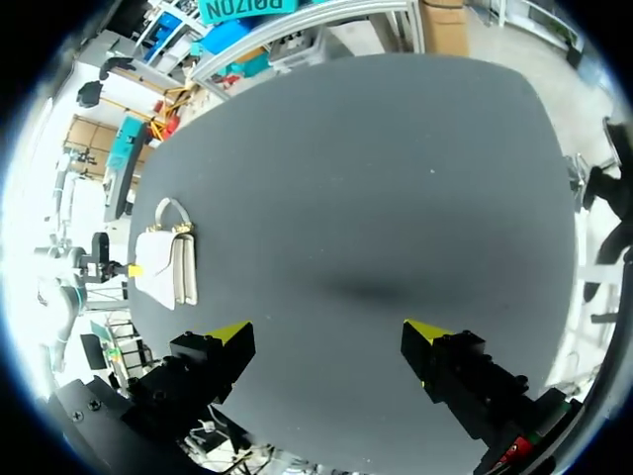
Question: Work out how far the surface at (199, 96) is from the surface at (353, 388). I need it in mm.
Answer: Best guess: 2994 mm.

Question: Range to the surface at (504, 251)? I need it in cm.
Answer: That's 15.9 cm.

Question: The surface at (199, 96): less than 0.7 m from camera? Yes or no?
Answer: no

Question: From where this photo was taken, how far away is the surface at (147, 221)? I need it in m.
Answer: I'd estimate 0.459 m.

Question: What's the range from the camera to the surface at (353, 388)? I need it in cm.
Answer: About 20.7 cm from the camera.

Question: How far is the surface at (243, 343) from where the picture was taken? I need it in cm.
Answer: The depth is 10.0 cm.

